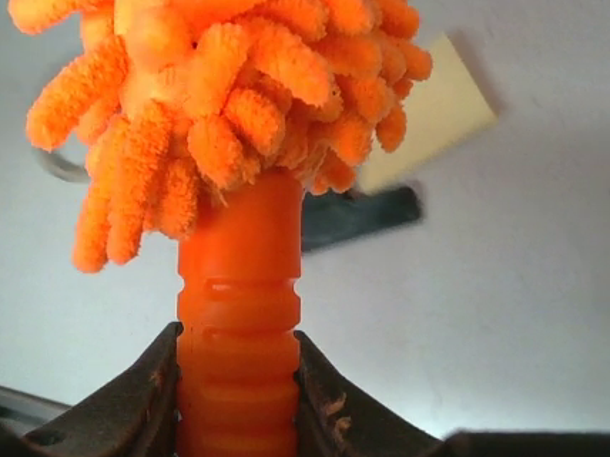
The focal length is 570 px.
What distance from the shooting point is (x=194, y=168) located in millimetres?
99

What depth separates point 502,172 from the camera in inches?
11.60

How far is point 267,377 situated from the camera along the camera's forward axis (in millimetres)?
105

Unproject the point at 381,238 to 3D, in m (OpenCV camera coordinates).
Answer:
(0.041, 0.006, 0.312)

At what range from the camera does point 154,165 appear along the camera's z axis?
0.309 ft

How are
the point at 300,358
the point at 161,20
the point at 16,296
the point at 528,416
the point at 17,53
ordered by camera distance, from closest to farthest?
1. the point at 161,20
2. the point at 300,358
3. the point at 528,416
4. the point at 16,296
5. the point at 17,53

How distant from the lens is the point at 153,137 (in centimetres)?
9.4

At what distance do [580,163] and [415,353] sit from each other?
0.12m

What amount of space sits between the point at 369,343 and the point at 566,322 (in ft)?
0.31

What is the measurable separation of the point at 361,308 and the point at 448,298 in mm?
46

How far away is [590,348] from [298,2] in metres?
0.24

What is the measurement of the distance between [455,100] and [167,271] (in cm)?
19.7

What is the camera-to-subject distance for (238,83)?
0.10m

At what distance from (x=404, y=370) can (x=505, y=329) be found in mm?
54

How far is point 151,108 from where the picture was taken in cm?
9.5

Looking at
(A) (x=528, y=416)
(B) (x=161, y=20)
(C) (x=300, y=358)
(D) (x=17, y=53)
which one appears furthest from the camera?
(D) (x=17, y=53)

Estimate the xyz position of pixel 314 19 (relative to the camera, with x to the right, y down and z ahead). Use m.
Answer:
(0.001, -0.035, 0.097)

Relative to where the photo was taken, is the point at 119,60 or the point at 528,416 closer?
the point at 119,60

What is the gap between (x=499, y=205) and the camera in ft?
0.96

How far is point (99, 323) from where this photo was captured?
14.68 inches

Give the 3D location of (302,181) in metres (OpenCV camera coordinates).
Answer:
(-0.001, -0.009, 0.114)

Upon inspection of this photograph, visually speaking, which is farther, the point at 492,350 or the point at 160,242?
the point at 160,242
